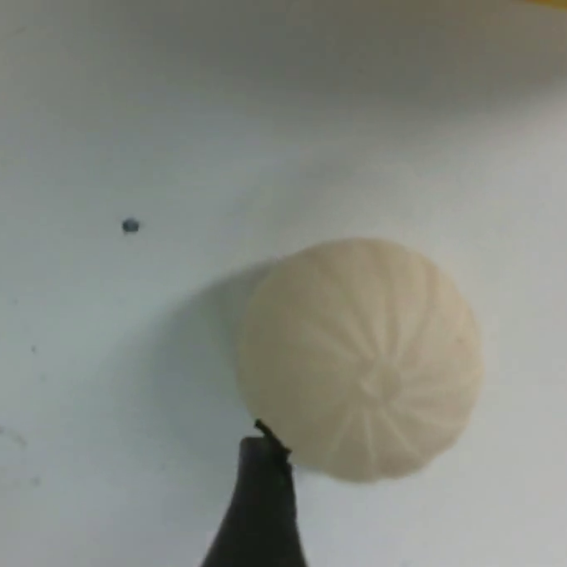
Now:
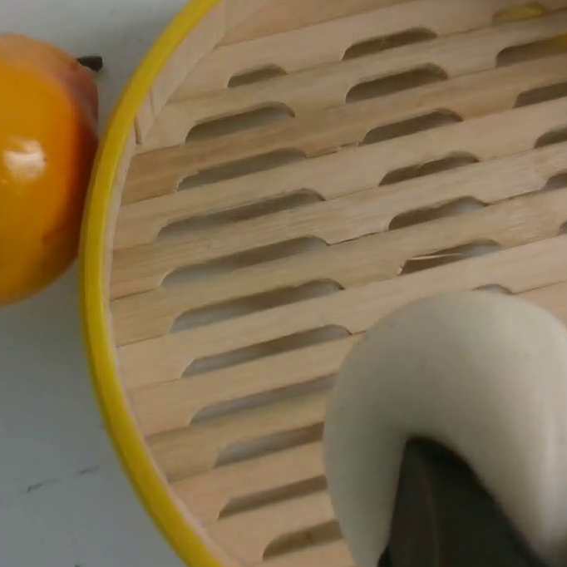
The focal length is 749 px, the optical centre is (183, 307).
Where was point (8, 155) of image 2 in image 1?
out of view
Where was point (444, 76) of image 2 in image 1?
out of view
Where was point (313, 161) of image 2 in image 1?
out of view
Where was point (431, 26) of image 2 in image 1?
out of view
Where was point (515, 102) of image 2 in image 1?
out of view
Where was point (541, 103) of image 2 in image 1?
out of view
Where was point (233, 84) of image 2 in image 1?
out of view
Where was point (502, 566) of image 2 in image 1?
on the gripper
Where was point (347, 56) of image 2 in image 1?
out of view
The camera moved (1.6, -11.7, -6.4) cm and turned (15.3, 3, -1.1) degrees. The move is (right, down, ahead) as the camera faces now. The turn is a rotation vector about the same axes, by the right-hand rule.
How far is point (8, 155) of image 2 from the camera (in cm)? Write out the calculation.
Same point in image 1: out of view, so can't triangulate
Depth by eye ≈ 18.7 cm
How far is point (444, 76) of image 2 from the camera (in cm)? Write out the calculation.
Same point in image 1: out of view, so can't triangulate
Depth by eye ≈ 24.0 cm
